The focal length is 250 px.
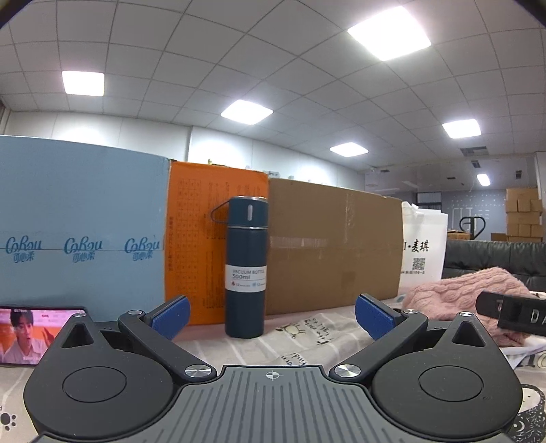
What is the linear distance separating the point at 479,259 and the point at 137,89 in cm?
387.1

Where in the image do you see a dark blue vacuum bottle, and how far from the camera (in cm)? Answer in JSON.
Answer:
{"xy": [247, 269], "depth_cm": 37.2}

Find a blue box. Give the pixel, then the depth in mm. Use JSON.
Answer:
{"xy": [78, 231], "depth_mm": 244}

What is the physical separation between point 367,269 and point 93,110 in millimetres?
4104

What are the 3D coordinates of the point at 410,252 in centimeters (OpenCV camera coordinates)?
(43.5, 6.2, 73.8)

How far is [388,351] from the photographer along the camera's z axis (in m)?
0.069

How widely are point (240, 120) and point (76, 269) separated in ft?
12.598

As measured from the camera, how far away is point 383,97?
2.603 m

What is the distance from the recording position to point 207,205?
0.424 meters

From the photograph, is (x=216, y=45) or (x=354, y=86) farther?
(x=354, y=86)

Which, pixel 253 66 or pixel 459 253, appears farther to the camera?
pixel 253 66

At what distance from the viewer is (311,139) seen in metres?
4.288

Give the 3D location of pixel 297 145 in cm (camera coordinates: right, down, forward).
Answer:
(42.6, -167.1, 463.2)

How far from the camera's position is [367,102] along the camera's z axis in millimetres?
2793

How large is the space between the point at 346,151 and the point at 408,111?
1.932 metres

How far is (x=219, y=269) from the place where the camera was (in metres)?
0.434

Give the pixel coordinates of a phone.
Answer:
[31,333]

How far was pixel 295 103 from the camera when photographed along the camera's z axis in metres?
3.033

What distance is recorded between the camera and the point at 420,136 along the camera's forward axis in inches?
137.47

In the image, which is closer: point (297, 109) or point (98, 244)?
point (98, 244)
